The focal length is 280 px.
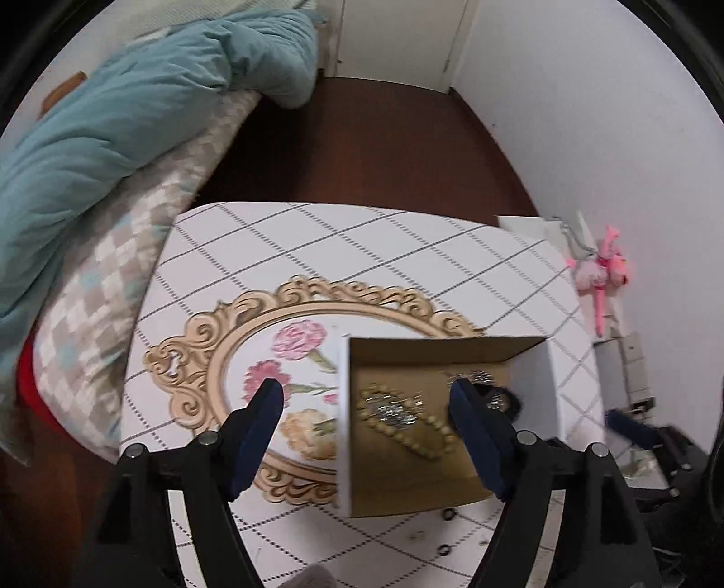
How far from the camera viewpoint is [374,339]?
186 millimetres

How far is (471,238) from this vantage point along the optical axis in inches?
13.19

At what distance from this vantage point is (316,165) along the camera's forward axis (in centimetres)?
101.5

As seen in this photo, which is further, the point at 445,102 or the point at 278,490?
the point at 445,102

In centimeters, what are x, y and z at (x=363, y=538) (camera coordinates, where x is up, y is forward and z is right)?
(-20.0, 17.9, -0.1)

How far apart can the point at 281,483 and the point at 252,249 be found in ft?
0.771

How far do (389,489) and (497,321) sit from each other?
20.8cm

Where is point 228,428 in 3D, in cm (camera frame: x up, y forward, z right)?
(-4.0, 7.8, -4.5)

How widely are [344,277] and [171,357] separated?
7.71 inches

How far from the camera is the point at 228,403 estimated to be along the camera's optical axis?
214mm

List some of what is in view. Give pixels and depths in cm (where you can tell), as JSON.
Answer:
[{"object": "ornate floral placemat", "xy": [217, 362], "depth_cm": 22.8}, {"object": "black band", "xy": [506, 400]}, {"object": "box", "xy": [342, 429], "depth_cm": 15.6}, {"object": "bead bracelet", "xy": [407, 429]}]

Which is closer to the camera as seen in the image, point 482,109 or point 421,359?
point 421,359

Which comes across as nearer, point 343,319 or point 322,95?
point 343,319

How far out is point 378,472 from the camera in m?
0.207

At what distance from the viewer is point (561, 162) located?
770 millimetres

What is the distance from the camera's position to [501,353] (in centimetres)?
23.4

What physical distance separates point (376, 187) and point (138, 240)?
0.907m

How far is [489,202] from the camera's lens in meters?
1.089
